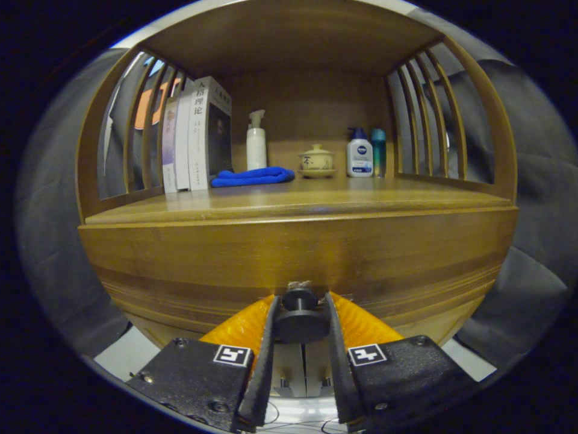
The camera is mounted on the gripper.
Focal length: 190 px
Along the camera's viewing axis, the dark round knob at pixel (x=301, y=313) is 4 in out.
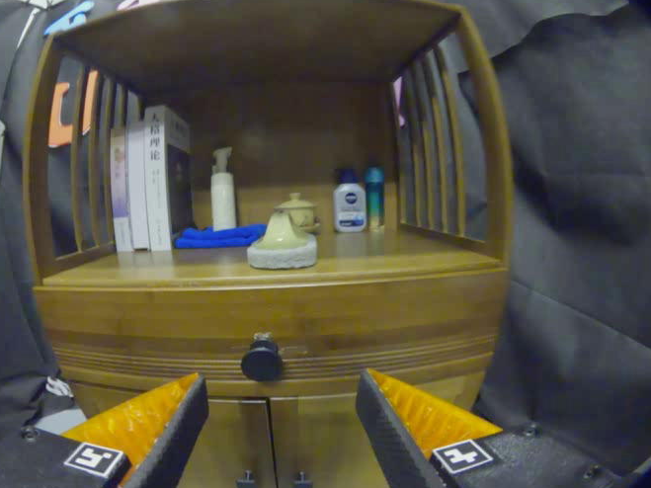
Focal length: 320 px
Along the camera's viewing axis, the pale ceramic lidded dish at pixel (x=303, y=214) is 22 in out.
